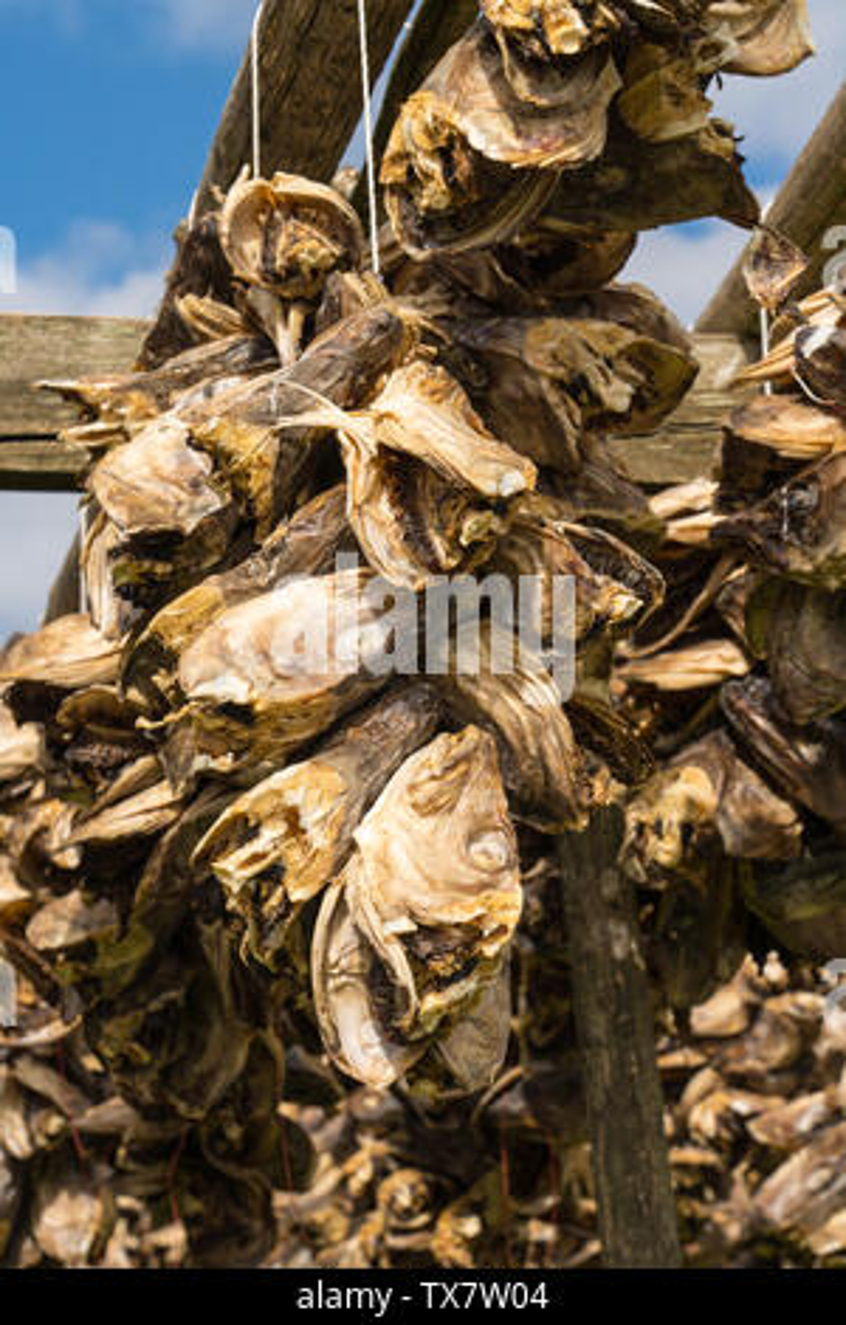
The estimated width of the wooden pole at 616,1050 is 0.1m.
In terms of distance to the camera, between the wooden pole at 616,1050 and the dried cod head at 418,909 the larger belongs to the wooden pole.
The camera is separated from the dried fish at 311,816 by 1.8m.
